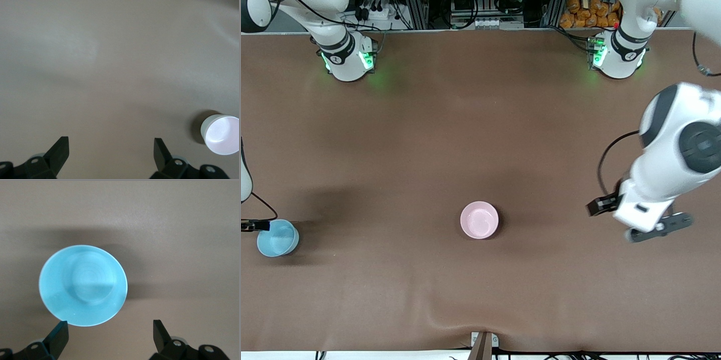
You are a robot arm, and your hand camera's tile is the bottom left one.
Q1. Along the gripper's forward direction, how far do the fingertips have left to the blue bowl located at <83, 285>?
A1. 8.2 cm

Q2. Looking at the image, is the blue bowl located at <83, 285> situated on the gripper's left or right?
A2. left

